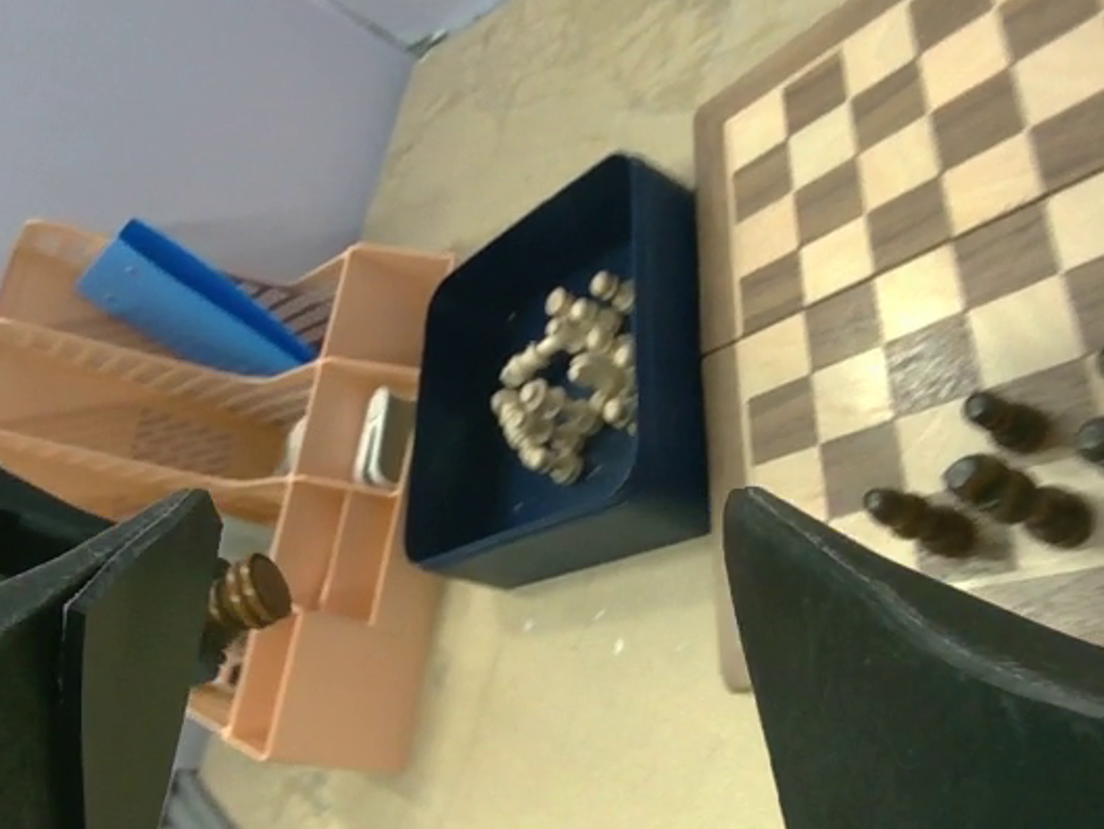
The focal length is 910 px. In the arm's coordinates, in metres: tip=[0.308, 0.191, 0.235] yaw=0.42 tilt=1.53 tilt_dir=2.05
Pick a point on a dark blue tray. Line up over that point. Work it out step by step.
Dark blue tray: at (518, 535)
Where the gripper would land: (1075, 706)
Error right in the picture ≈ -0.193 m
Error up in the picture ≈ 0.121 m
Picture right, in the arm's axes = (cos(yaw), sin(yaw)) = (cos(0.42), sin(0.42)) = (0.913, 0.408)
Picture up, in the arm's axes = (-sin(yaw), cos(yaw)) = (-0.408, 0.913)
Move = error right × picture right + error up × picture up = -0.193 × (0.913, 0.408) + 0.121 × (-0.408, 0.913) = (-0.226, 0.032) m
New position = tip + move = (0.308, 0.191) + (-0.226, 0.032) = (0.082, 0.223) m
Length of the move = √((-0.226)² + 0.032²) = 0.228 m
Lined up before the move (within 0.02 m)? 0.228 ≥ 0.02, so no
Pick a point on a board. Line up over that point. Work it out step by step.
Board: at (1029, 157)
Where the gripper would land: (1075, 706)
Error right in the picture ≈ 0.051 m, ignoring height (the point only appears left of the landing spot because of the viewpoint)
Error up in the picture ≈ 0.168 m
Picture right, in the arm's axes = (cos(yaw), sin(yaw)) = (cos(0.42), sin(0.42)) = (0.913, 0.408)
Picture up, in the arm's axes = (-sin(yaw), cos(yaw)) = (-0.408, 0.913)
Move = error right × picture right + error up × picture up = 0.051 × (0.913, 0.408) + 0.168 × (-0.408, 0.913) = (-0.022, 0.174) m
New position = tip + move = (0.308, 0.191) + (-0.022, 0.174) = (0.286, 0.365) m
Length of the move = √((-0.022)² + 0.174²) = 0.175 m
Lined up before the move (within 0.02 m)? 0.175 ≥ 0.02, so no
